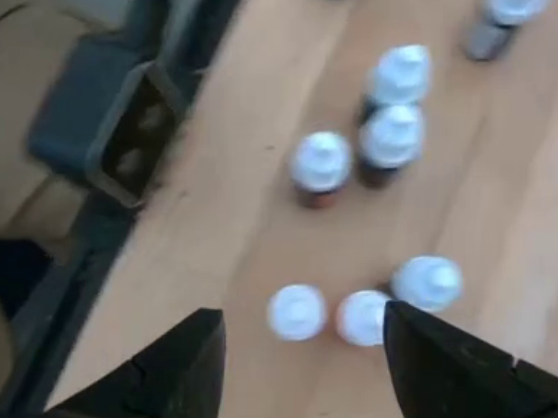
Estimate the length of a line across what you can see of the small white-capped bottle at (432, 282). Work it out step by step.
True size ≈ 1.9 cm
Edge pixels: (401, 267), (457, 295)
Size in the image = √((457 - 401)² + (295 - 267)²) = 63 px
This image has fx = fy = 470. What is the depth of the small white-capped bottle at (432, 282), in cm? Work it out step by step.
Depth = focal length × true size / size in the image = 470 × 1.9 / 63 = 14.2 cm
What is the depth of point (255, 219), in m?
0.19
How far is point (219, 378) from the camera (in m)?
0.10
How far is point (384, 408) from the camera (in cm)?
17.1
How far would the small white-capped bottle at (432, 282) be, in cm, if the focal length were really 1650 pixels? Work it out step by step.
Depth = focal length × true size / size in the image = 1650 × 1.9 / 63 = 49.8 cm
